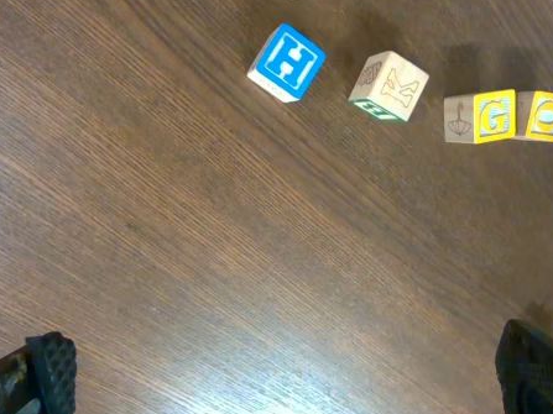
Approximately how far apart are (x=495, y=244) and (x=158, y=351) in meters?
0.261

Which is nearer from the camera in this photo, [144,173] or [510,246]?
[144,173]

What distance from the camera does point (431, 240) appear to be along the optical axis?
0.971 ft

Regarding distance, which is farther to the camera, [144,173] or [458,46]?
[458,46]

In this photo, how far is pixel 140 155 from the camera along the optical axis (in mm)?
239

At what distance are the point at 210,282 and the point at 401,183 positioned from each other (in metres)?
0.147

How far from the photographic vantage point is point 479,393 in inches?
13.27

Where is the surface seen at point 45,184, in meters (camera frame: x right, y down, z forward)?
(-0.134, -0.013, 0.230)

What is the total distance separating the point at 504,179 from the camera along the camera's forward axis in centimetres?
30.0

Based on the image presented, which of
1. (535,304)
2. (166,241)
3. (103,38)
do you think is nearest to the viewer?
(103,38)

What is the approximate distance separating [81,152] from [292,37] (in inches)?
5.37

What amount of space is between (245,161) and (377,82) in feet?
0.301

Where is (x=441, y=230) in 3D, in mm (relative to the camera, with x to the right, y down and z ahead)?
(121, 17, 296)

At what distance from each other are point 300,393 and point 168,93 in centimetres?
23.0

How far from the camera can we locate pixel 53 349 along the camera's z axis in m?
0.084

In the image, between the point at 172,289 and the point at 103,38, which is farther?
the point at 172,289

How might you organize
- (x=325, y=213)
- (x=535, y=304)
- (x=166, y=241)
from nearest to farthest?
(x=166, y=241), (x=325, y=213), (x=535, y=304)

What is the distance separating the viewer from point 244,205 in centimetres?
25.9

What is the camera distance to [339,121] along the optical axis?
26.2 centimetres

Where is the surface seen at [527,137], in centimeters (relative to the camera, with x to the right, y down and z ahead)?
(16.5, -4.6, 26.5)

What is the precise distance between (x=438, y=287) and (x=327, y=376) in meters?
0.108

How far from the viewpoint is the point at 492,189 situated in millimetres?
300

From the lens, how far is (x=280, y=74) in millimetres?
218
